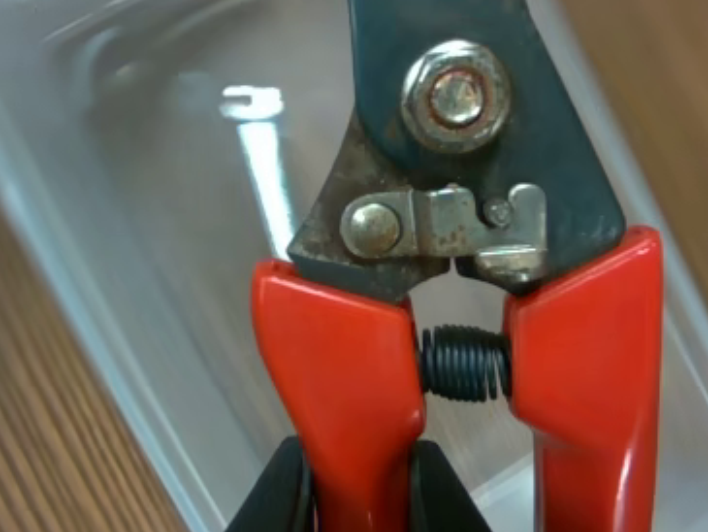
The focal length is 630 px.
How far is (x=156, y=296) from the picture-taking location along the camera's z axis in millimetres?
296

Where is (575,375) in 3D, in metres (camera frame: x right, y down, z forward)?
(0.027, 0.014, 0.079)

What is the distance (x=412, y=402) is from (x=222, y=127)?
245mm

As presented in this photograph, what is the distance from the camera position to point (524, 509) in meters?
0.32

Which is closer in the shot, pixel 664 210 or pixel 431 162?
pixel 431 162

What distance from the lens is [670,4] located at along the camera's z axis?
32.8 cm

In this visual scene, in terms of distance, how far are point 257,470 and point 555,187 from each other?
259 millimetres

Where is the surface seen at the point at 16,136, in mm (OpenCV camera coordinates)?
(-156, -60, 288)

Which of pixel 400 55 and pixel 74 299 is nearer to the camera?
pixel 400 55

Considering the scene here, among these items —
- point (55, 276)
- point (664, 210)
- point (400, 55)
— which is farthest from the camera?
point (664, 210)

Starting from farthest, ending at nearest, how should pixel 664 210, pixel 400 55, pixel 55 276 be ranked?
1. pixel 664 210
2. pixel 55 276
3. pixel 400 55

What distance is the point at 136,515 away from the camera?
0.971ft

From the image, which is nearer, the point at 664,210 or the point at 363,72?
the point at 363,72

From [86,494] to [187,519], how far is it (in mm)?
47

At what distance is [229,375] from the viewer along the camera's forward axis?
0.30 metres

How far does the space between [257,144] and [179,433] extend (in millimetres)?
141

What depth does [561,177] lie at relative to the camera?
7.7cm

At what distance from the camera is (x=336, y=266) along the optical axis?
8.2 centimetres

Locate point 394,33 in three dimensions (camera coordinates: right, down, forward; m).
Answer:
(0.005, -0.028, 0.075)

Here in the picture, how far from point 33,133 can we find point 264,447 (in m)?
0.18

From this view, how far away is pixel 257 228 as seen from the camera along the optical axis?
0.989ft

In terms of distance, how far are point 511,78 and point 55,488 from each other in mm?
293

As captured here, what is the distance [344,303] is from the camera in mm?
80
